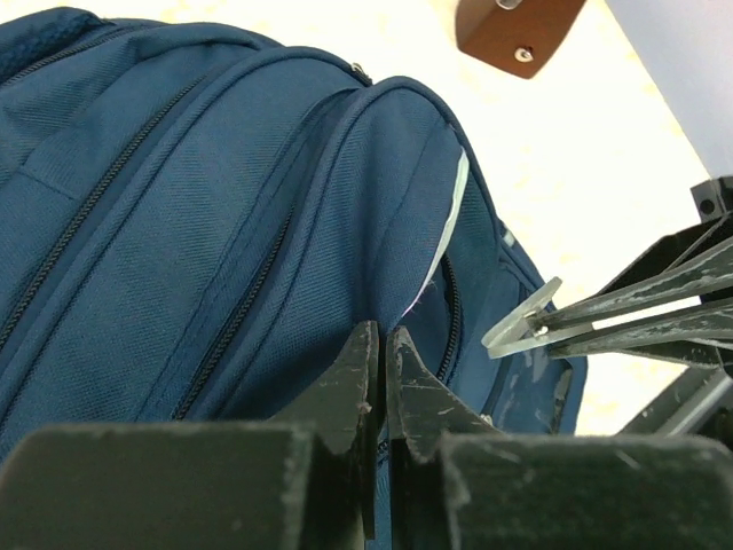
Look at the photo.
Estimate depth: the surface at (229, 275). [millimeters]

About 151 mm from the camera.

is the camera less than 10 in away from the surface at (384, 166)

Yes.

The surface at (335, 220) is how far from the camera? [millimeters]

It's roughly 156 mm from the lens.

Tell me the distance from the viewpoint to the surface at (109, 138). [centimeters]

Its depth is about 16.4 cm.

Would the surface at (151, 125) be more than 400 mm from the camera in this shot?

No.

